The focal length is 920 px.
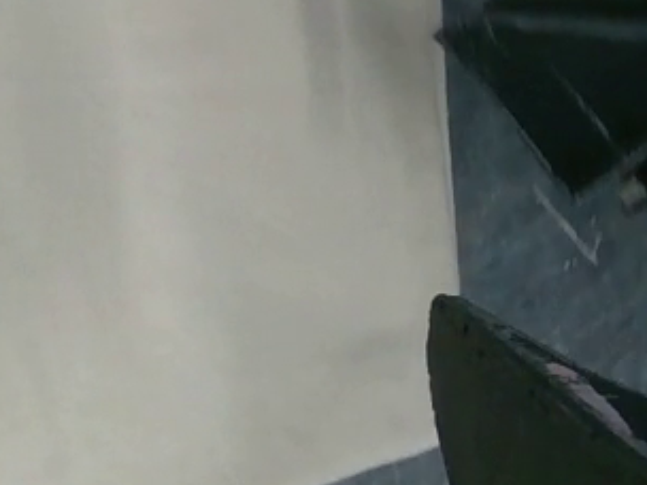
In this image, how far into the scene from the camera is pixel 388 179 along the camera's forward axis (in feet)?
1.439

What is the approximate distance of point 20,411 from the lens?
31.8cm

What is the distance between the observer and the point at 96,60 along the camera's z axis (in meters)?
0.336

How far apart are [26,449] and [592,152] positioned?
225 mm

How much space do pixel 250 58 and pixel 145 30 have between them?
0.168 feet

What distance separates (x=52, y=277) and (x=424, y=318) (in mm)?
195

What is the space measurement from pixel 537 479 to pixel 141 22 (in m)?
0.281

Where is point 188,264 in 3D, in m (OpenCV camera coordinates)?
(-0.055, 0.009, 0.365)

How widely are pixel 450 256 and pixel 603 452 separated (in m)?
0.375

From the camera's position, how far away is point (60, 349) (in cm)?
32.8

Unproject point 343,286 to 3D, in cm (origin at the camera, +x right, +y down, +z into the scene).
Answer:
(0.7, 1.9, 42.1)

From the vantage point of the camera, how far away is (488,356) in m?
0.124

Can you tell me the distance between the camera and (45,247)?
1.061 ft

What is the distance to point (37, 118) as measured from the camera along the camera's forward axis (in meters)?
0.320

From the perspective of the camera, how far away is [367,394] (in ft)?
1.414

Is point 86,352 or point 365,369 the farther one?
point 365,369

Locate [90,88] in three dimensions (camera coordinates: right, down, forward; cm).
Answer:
(-8.7, -5.8, 33.4)

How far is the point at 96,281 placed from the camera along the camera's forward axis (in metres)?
0.337

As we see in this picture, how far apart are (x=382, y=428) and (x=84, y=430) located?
15.5 centimetres

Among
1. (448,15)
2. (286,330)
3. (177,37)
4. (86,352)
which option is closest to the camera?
(86,352)

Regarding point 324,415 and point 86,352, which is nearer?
point 86,352

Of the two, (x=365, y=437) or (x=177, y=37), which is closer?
(x=177, y=37)

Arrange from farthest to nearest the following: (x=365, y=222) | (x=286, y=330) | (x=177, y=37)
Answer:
(x=365, y=222) > (x=286, y=330) > (x=177, y=37)
